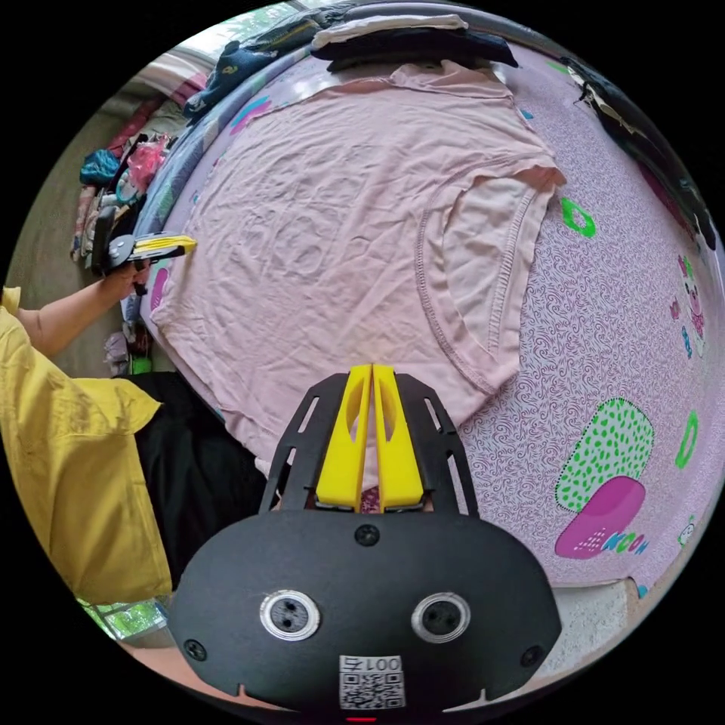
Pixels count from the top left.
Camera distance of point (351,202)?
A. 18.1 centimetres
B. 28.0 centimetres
A.
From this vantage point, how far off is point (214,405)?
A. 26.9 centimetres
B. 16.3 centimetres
A.
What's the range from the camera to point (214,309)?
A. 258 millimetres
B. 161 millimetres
A.
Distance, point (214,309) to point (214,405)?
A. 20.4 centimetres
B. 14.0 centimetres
B.
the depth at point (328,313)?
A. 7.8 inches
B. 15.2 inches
A.
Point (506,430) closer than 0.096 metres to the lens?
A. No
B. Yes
A.
